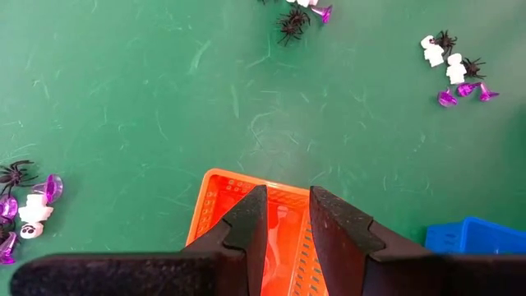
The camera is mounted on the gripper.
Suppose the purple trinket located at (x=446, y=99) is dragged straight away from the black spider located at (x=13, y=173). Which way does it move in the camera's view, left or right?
right
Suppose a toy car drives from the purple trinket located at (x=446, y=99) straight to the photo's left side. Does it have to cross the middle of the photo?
yes
